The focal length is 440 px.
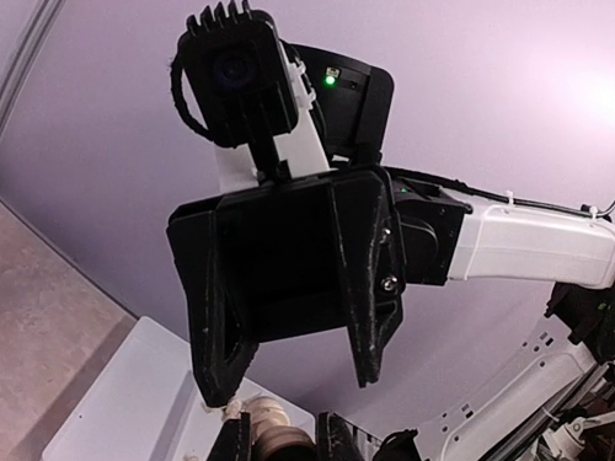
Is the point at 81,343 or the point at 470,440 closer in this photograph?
the point at 470,440

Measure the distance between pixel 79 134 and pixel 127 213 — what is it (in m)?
0.144

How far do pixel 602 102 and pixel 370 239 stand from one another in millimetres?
580

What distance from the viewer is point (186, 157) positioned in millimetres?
579

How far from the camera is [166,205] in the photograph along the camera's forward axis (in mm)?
596

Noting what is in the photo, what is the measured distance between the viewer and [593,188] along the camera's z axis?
0.544m

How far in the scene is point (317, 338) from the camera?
2.062ft

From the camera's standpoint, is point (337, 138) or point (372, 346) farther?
point (337, 138)

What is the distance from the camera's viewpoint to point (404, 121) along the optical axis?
549mm

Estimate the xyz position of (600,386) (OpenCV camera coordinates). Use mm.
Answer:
(491, 259, 579)

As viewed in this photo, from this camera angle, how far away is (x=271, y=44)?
0.139m

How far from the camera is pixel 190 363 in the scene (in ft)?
1.729

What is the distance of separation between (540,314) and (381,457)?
34.5 centimetres

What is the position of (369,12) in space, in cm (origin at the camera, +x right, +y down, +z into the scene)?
(8.5, -28.5, 52.0)

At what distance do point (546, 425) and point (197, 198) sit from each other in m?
0.666

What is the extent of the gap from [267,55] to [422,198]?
157 millimetres

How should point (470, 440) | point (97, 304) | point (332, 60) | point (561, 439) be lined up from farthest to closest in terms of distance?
point (561, 439), point (97, 304), point (470, 440), point (332, 60)

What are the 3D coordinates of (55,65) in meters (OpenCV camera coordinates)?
(-0.386, -0.256, 0.560)

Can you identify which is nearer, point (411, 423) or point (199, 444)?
point (199, 444)

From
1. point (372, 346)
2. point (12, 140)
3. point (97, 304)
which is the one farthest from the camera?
point (12, 140)

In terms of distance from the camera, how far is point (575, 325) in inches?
14.09

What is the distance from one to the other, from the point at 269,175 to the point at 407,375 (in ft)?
1.777

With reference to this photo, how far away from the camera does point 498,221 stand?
11.02 inches
